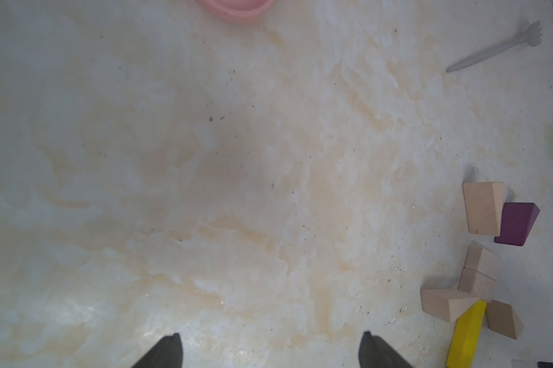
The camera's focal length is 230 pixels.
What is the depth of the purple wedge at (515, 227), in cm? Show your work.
Actual size ≈ 5.7 cm
Edge pixels: (511, 245), (523, 202)
Size in the image = √((523 − 511)² + (245 − 202)²) = 45 px
Distance = focal length × actual size / size in the image = 230 × 5.7 / 45 = 29.1 cm
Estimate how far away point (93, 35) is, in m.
0.116
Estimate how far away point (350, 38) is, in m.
0.184
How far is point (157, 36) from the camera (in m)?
0.128
